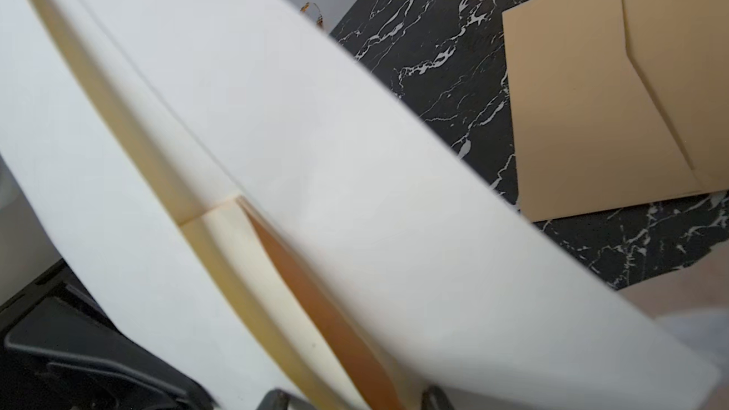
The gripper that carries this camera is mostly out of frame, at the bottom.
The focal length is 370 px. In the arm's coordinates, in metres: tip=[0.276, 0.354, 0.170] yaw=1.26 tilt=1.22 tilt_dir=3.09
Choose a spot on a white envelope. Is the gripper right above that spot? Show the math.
White envelope: at (165, 97)
Where the gripper would land: (357, 406)
Offset right in the picture ≈ 0.006 m (measured parallel to the ground, though from here the point appears left of the landing spot)
Offset up in the picture ≈ 0.033 m
Picture right, in the arm's axes = (cos(yaw), sin(yaw)) = (cos(1.26), sin(1.26)) = (0.306, 0.952)
Picture up, in the arm's axes = (-sin(yaw), cos(yaw)) = (-0.952, 0.306)
Move = offset right * picture right + offset up * picture up = 0.006 * (0.306, 0.952) + 0.033 * (-0.952, 0.306) = (-0.030, 0.016) m
Goal = tip + move = (0.276, 0.354) + (-0.030, 0.016) = (0.246, 0.370) m
Distance to move = sqrt((-0.030)^2 + 0.016^2) = 0.034 m
Lined up (within 0.02 m)? 0.034 >= 0.02, so no
